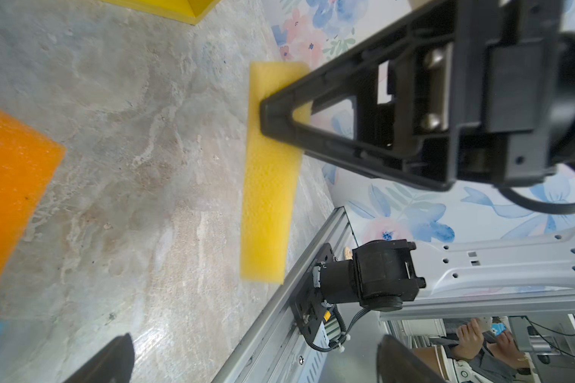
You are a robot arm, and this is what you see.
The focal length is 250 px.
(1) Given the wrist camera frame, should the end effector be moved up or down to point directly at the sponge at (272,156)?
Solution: up
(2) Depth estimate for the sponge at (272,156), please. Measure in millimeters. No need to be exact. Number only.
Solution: 141
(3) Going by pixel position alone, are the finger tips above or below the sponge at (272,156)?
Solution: below
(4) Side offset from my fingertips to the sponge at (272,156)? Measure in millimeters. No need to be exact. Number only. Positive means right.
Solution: 11
